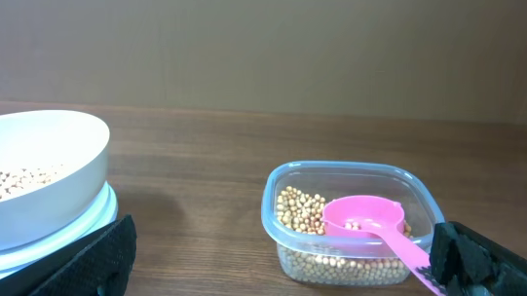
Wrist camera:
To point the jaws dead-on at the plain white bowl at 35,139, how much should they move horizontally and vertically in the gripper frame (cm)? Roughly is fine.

left: 28 and down: 9

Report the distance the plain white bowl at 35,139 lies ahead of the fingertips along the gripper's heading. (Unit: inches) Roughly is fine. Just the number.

9

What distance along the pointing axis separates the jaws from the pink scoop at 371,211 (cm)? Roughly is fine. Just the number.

17

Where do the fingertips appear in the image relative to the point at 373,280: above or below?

above

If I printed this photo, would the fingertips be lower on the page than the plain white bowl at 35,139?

yes

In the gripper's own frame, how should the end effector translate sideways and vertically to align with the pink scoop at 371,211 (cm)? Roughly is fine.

right: 8 and down: 14

